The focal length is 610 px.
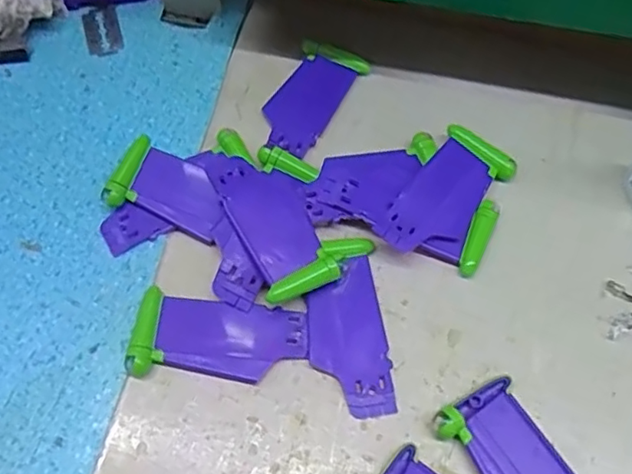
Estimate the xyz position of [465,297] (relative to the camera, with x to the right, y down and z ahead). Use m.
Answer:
(0.077, 0.031, 0.314)

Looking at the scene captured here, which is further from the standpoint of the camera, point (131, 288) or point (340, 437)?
point (131, 288)

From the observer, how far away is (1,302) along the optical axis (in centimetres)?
31.1

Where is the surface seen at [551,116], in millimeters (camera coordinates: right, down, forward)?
(141, -72, 367)

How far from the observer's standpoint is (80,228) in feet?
1.084

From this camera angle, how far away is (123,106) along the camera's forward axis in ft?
1.203

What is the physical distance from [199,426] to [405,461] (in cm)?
9.5

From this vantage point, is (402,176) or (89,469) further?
(402,176)

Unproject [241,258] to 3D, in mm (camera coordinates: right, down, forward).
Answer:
(-38, 11, 310)

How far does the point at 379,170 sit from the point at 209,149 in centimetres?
9.7

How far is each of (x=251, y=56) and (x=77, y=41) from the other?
11.1 centimetres

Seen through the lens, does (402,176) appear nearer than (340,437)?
No

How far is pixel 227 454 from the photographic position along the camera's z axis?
0.280 meters

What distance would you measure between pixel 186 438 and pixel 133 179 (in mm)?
138

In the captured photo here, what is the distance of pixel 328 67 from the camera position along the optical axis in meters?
0.375

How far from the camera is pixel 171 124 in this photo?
14.28 inches

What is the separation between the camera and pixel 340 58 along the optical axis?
37.9 centimetres

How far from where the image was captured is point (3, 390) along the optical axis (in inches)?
11.46

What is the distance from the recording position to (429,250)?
31.6cm

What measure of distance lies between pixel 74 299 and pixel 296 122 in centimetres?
15.5

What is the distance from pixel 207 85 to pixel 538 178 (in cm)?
20.3
